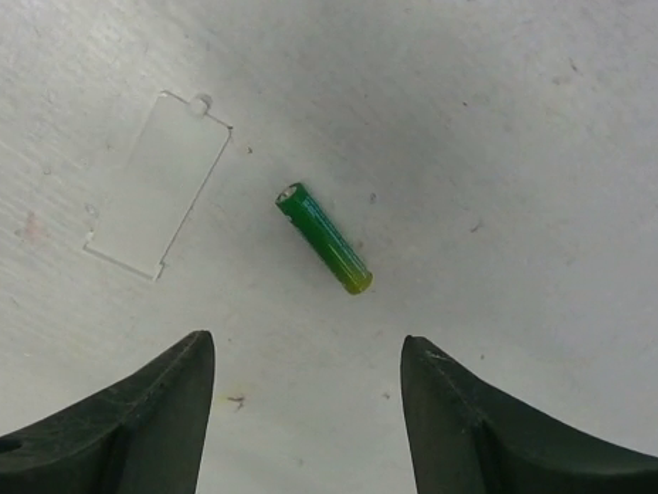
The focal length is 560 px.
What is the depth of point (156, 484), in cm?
9.7
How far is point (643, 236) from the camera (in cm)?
19.4
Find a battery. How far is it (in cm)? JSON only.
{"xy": [295, 200], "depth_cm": 17.5}
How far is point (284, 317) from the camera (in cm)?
20.7
